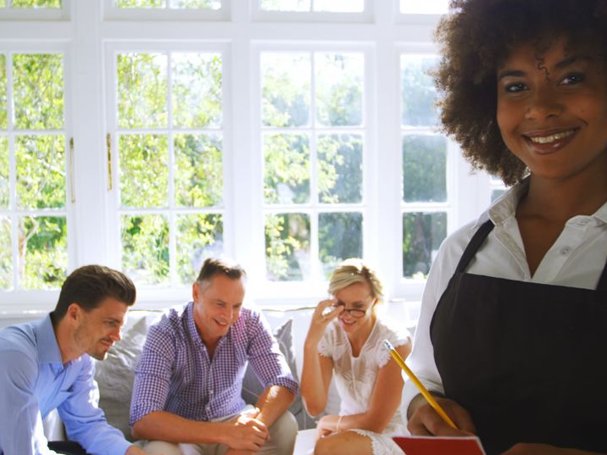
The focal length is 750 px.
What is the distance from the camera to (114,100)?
12.9ft

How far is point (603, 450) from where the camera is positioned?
1.10 meters

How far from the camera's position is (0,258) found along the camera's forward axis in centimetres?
399

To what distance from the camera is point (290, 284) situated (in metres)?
4.10

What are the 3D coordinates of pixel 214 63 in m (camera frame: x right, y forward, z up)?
(-0.48, 3.99, 0.87)

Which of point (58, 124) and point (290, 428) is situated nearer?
point (290, 428)

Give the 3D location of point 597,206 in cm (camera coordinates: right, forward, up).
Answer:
(47, 120, 3)

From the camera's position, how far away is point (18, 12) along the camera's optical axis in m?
3.86

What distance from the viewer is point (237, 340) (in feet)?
9.87

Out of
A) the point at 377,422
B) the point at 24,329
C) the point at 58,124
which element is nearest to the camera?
the point at 24,329

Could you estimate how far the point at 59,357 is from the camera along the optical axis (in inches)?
93.3

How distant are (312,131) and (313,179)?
0.26m

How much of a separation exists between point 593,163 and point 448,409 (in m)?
0.47

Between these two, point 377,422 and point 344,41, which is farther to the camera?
point 344,41

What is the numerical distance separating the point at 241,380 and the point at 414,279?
4.83 ft

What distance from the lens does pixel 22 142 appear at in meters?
3.94

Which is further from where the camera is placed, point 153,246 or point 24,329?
point 153,246

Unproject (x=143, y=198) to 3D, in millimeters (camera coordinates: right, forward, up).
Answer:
(-856, 4000, 154)

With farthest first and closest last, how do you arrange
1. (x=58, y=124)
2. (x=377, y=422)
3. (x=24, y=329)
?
1. (x=58, y=124)
2. (x=377, y=422)
3. (x=24, y=329)

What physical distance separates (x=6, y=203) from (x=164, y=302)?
3.23ft

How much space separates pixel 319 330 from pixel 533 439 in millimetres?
1837

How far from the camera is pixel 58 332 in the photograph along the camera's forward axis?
7.81 ft

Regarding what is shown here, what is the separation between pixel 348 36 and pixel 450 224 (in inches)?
46.3
